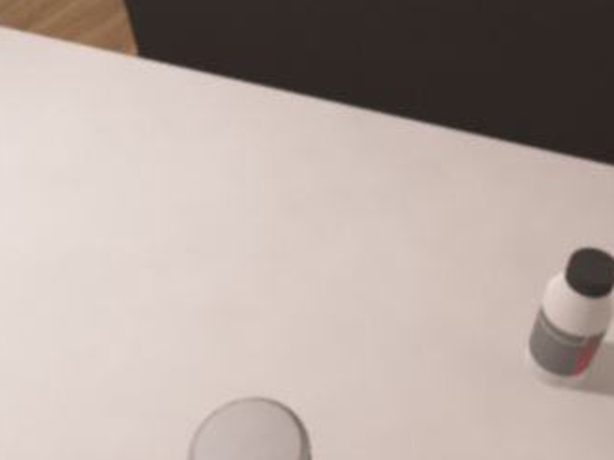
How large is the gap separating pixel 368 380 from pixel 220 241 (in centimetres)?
18.3

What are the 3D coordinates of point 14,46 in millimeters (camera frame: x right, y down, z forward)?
(-350, -221, 799)

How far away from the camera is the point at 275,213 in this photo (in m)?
0.57

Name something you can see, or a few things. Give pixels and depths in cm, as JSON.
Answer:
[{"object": "bottle", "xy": [573, 318], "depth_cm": 38.3}]

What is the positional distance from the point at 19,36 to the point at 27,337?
475mm

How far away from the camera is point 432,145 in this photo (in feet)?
2.06

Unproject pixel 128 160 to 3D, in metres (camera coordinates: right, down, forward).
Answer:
(-0.172, -0.067, 0.634)

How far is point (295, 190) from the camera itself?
0.59 meters

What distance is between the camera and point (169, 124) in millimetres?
672

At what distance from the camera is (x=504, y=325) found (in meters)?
0.47

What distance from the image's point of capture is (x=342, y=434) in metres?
0.42

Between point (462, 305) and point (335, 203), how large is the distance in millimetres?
153

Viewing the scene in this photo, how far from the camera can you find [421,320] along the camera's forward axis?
0.48m

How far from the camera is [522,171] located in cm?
59.5

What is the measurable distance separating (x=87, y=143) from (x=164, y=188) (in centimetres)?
11.3
